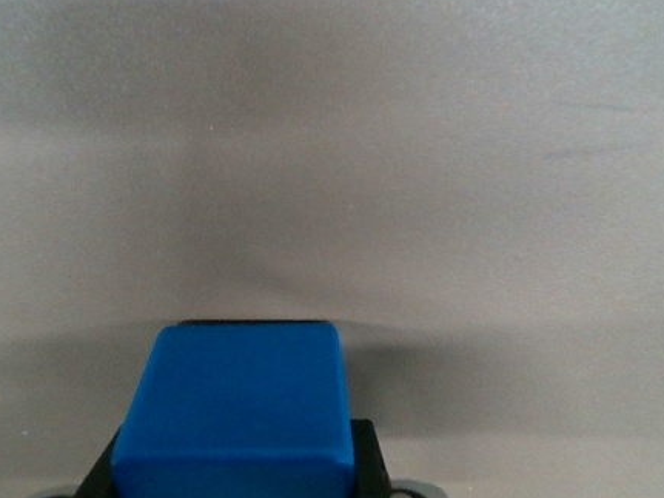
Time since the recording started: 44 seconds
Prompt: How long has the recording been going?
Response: The recording has been going for 44 seconds.

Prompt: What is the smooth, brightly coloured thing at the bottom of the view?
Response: It looks like a blue block with rounded edges.

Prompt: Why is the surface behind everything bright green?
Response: It isn't green; it's greyish.

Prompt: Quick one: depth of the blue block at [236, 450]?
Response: 120 millimetres

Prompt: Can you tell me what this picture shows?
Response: A blue block-like object with black parts beside it appears at the bottom, in front of a plain greyish surface with soft shadows.

